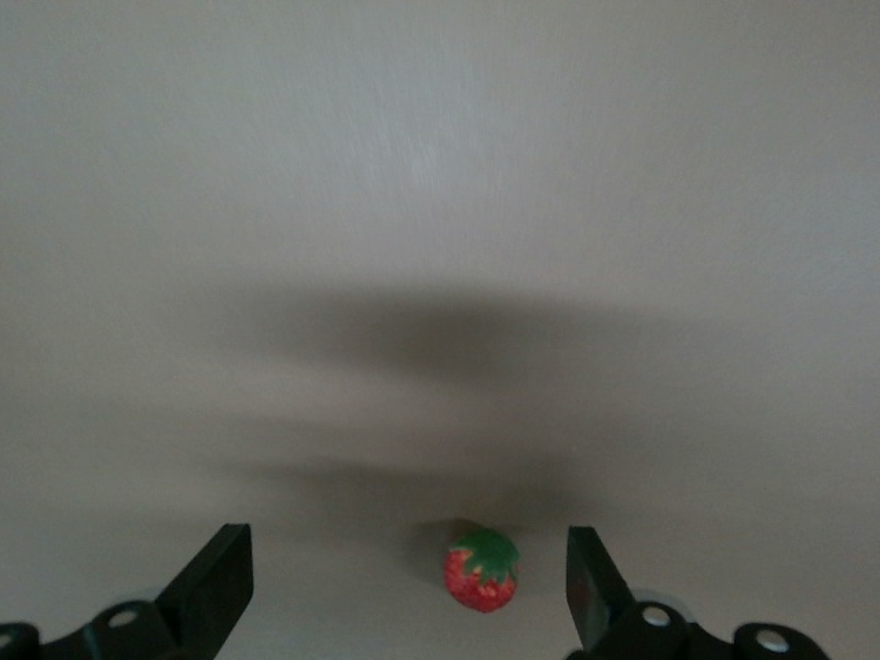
How much does the wrist need to advance for the fingertips to be even with the strawberry seen at (x=481, y=569)? (Unit: millimetres) A rough figure will do. Tell me briefly.
44 mm.
Q: in the gripper's frame, how should the end effector translate to align with the strawberry seen at (x=481, y=569)? (Unit: millimetres) A rough figure will do. Answer in a sentence.
The offset is 25 mm right and 35 mm down.
